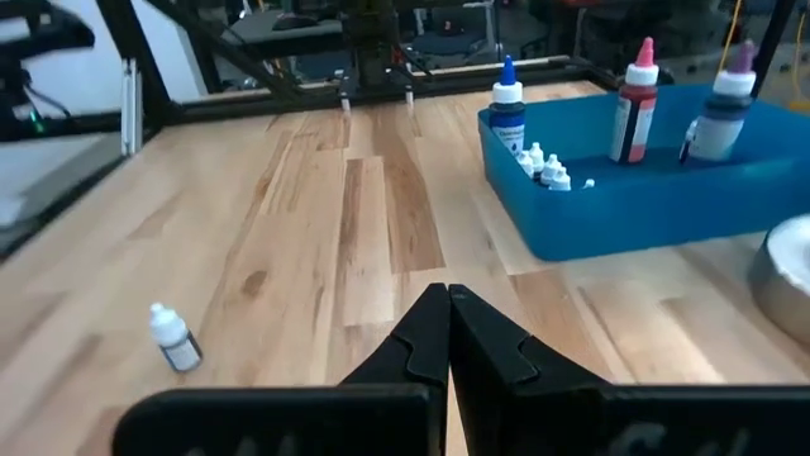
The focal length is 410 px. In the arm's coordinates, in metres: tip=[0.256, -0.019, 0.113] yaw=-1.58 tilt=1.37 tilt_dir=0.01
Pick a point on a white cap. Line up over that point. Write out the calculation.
White cap: pixel (167, 324)
Where the gripper would land: below the image
Offset right in the image ~ -0.166 m
Offset up in the image ~ 0.094 m
Image right, in the arm's axes = (cos(yaw), sin(yaw)) = (cos(-1.58), sin(-1.58)) = (-0.009, -1.000)
Image up, in the arm's axes = (-sin(yaw), cos(yaw)) = (1.000, -0.009)
Move = offset right * image right + offset up * image up = -0.166 * (-0.009, -1.000) + 0.094 * (1.000, -0.009) = (0.095, 0.165) m
Goal = tip + move = (0.256, -0.019) + (0.095, 0.165) = (0.351, 0.146) m
Length of the move = sqrt(0.095**2 + 0.165**2) = 0.190 m
Lined up before the move (within 0.02 m)? 0.190 >= 0.02, so no
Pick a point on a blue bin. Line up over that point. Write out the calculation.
Blue bin: pixel (660, 203)
Where the gripper would land: below the image
Offset right in the image ~ 0.159 m
Offset up in the image ~ 0.175 m
Image right, in the arm's axes = (cos(yaw), sin(yaw)) = (cos(-1.58), sin(-1.58)) = (-0.009, -1.000)
Image up, in the arm's axes = (-sin(yaw), cos(yaw)) = (1.000, -0.009)
Move = offset right * image right + offset up * image up = 0.159 * (-0.009, -1.000) + 0.175 * (1.000, -0.009) = (0.174, -0.161) m
Goal = tip + move = (0.256, -0.019) + (0.174, -0.161) = (0.430, -0.180) m
Length of the move = sqrt(0.174**2 + (-0.161)**2) = 0.237 m
Lined up before the move (within 0.02 m)? 0.237 >= 0.02, so no
